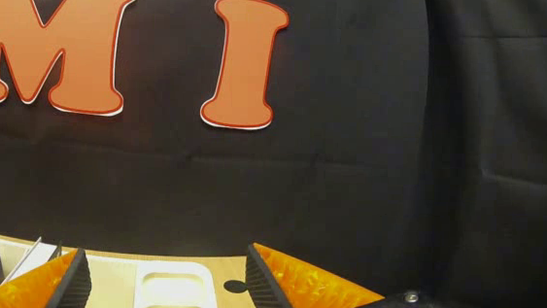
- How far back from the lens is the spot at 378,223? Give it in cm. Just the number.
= 87.7
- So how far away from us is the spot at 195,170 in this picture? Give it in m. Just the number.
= 0.629
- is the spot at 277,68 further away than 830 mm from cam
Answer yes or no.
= no
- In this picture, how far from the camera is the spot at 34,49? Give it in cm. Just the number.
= 42.1
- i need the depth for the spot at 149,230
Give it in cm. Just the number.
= 64.2
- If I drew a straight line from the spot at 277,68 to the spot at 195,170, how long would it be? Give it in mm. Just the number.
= 291
